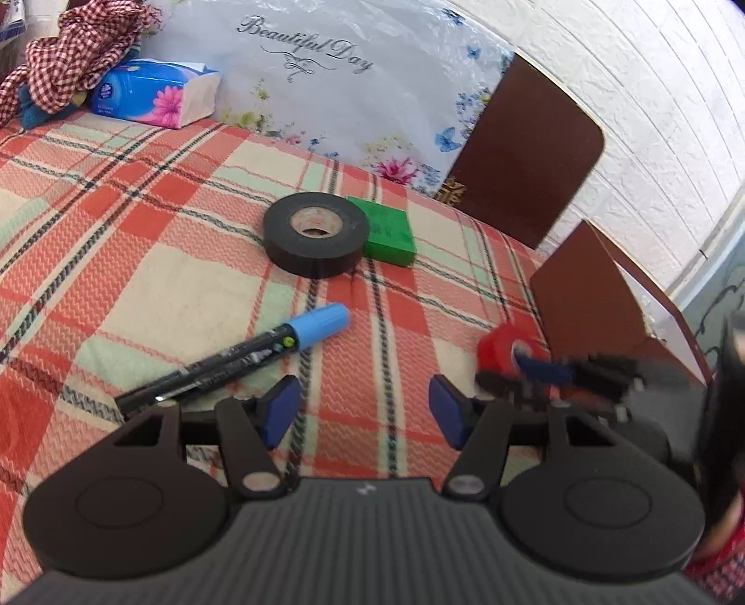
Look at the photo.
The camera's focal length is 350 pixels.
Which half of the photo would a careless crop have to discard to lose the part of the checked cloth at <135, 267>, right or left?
Left
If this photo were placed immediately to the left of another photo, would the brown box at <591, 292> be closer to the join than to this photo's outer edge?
Yes
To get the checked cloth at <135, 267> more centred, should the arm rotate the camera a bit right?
No
